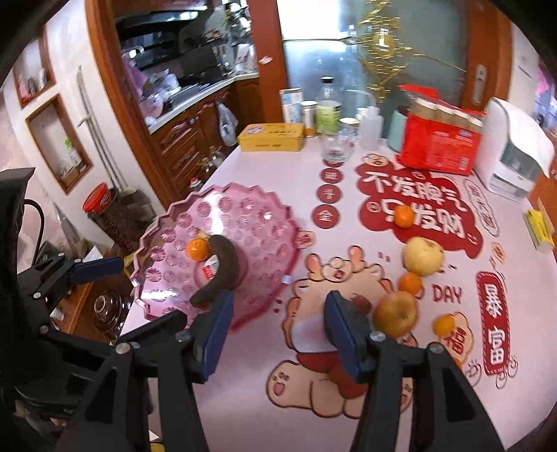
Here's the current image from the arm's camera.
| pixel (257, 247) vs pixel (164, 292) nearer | pixel (164, 292) |
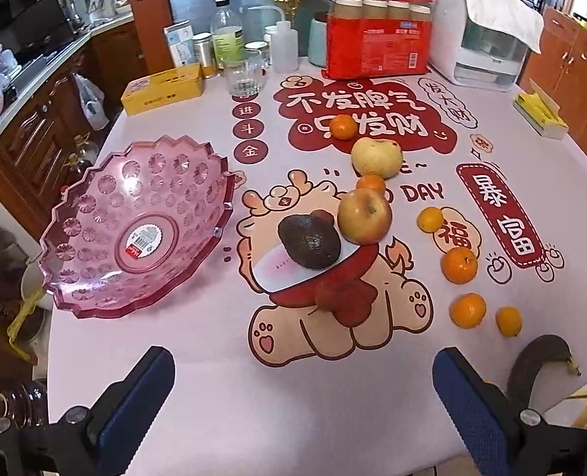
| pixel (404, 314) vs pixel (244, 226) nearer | pixel (404, 314) |
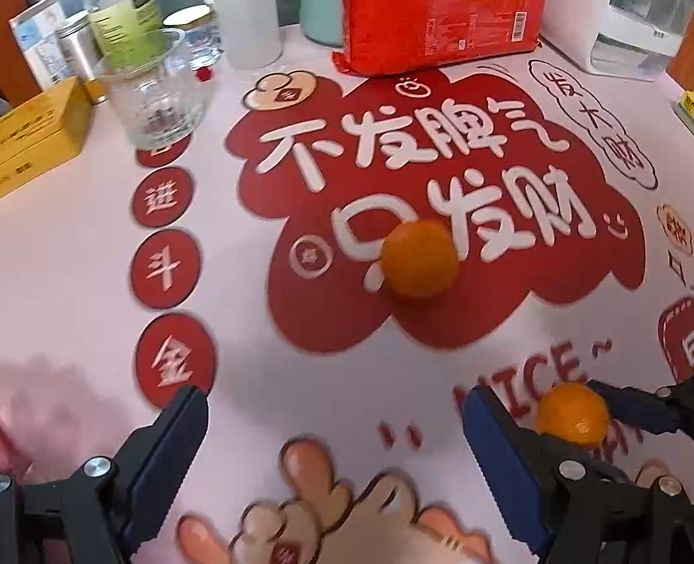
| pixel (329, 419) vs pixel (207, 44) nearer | pixel (329, 419) |
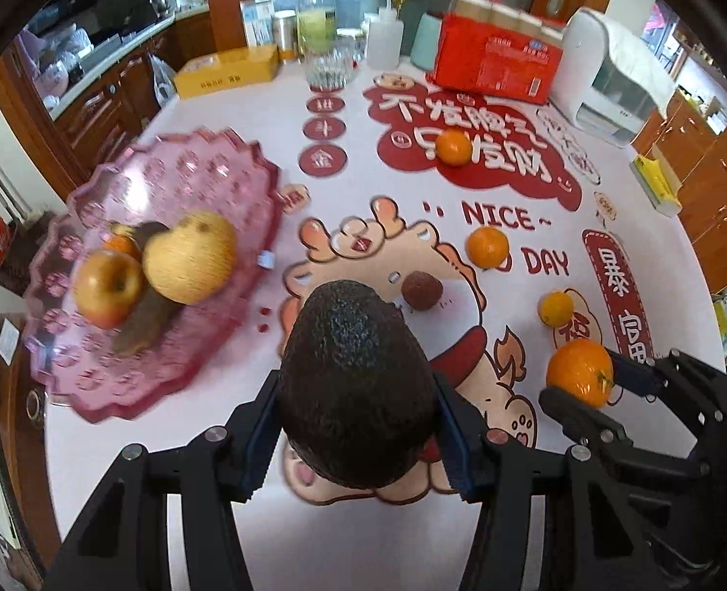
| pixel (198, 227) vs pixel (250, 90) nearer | pixel (198, 227) |
